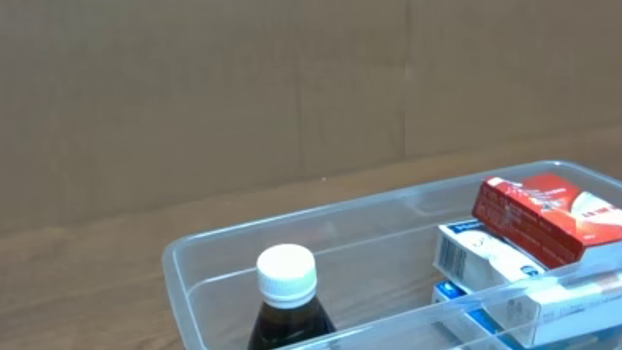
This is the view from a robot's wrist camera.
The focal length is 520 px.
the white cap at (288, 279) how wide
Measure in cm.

2.8 cm

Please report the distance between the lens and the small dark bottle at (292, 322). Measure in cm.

26.5 cm

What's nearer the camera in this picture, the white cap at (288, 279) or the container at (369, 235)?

the white cap

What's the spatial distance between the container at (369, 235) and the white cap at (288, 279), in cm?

13.0 cm

